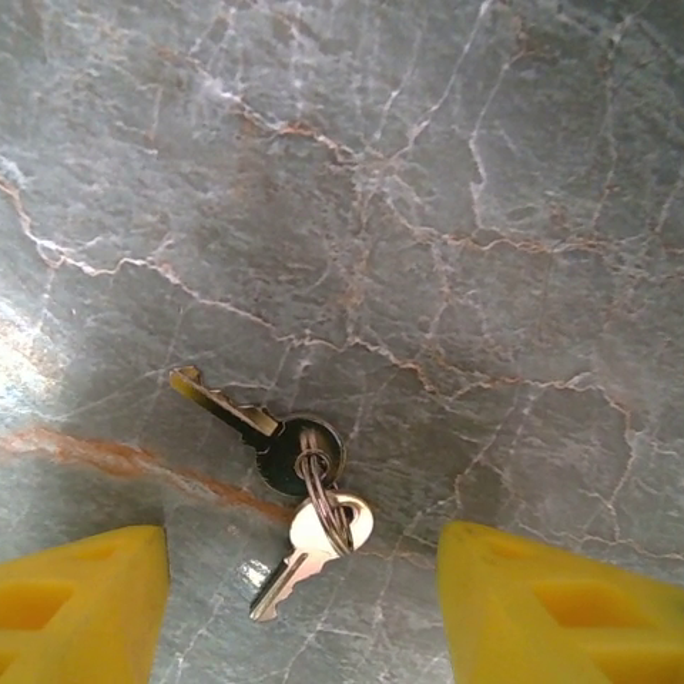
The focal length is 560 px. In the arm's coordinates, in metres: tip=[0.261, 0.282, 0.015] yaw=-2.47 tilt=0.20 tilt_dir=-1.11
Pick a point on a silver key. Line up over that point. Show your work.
Silver key: at (305, 562)
Spot straight below the gripper: (303, 546)
Offset right in the image ≈ 0.000 m
Offset up in the image ≈ -0.001 m
Image right, in the arm's axes = (cos(yaw), sin(yaw)) = (cos(-2.47), sin(-2.47)) = (-0.783, -0.622)
Image up, in the arm's axes = (-sin(yaw), cos(yaw)) = (0.622, -0.783)
Move = offset right × image right + offset up × image up = 0.000 × (-0.783, -0.622) + (-0.001) × (0.622, -0.783) = (-0.001, 0.001) m
Goal = tip + move = (0.261, 0.282) + (-0.001, 0.001) = (0.260, 0.283) m
Length of the move = √((-0.001)² + 0.001²) = 0.001 m
Lined up already (within 0.02 m)? 0.001 < 0.02, so yes
